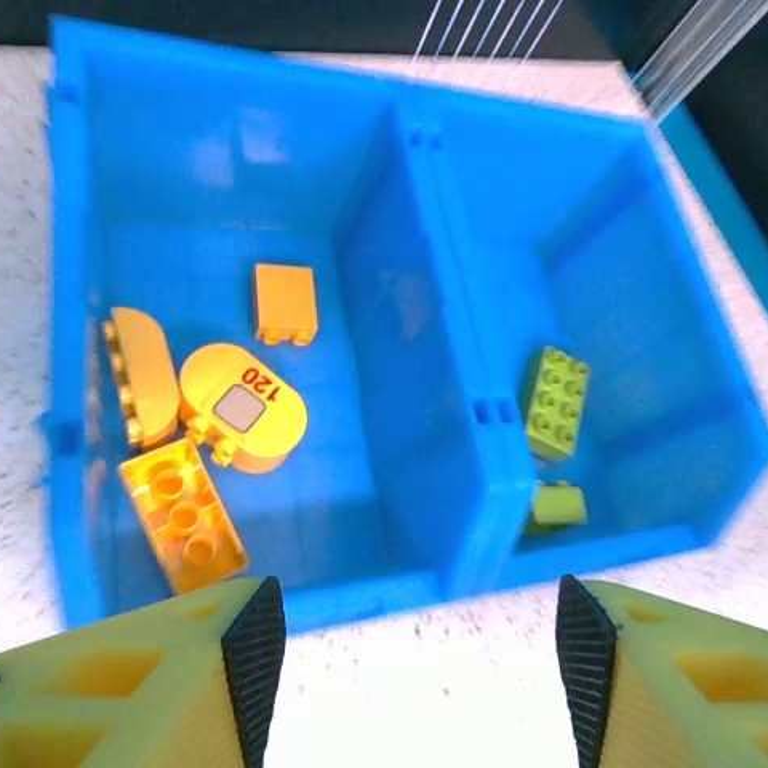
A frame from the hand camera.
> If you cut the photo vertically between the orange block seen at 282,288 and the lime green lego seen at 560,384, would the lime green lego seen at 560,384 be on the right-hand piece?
Yes
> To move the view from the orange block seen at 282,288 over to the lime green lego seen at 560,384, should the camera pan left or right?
Right
